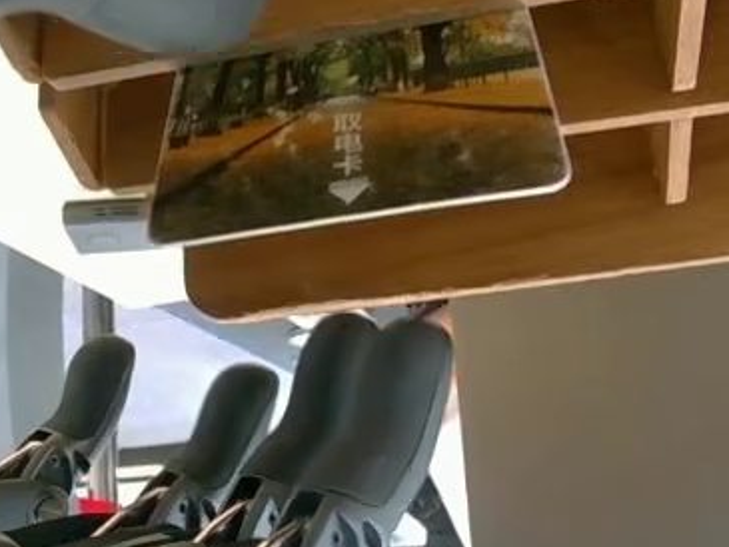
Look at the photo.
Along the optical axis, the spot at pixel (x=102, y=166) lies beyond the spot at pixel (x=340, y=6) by 1.0 inches.
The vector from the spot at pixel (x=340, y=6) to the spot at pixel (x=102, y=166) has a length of 2.1 inches.
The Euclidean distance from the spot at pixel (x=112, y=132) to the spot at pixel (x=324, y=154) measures 2.3 inches.
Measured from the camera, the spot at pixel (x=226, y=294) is 6.4 inches away.
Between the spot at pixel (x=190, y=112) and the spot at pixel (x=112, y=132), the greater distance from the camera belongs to the spot at pixel (x=112, y=132).
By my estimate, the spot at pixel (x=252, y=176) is 4.3 inches from the camera.
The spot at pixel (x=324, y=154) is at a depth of 4.3 inches.
